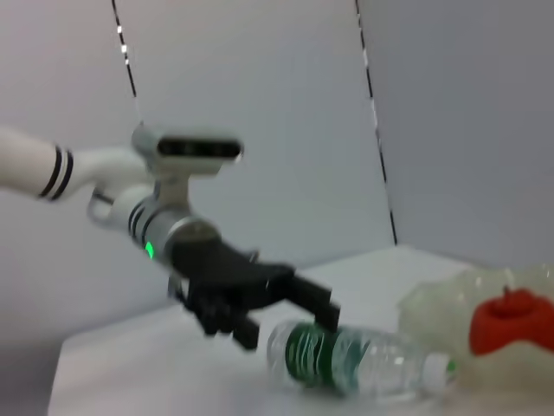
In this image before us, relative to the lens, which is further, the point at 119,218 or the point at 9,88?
the point at 9,88

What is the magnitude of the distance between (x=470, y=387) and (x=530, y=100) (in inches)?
13.97

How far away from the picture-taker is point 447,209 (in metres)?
0.84

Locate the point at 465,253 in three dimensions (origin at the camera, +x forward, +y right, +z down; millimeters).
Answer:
(819, 284, 69)

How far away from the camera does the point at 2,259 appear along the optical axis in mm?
827

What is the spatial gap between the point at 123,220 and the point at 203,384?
201mm

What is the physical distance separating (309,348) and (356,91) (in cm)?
59.0

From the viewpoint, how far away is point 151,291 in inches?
35.55

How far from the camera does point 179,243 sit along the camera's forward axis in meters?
0.47

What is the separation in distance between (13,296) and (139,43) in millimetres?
451

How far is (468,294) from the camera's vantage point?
1.899ft

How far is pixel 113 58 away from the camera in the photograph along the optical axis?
2.782 ft

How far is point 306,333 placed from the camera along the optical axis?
50.6cm

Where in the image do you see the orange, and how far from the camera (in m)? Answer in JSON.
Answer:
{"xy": [512, 326], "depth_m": 0.452}

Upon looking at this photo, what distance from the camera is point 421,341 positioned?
50.0 centimetres

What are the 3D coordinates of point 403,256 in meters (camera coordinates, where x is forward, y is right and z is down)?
(0.926, 0.213, 0.083)

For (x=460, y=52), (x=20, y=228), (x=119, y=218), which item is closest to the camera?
(x=119, y=218)

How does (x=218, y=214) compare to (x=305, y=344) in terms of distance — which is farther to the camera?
(x=218, y=214)
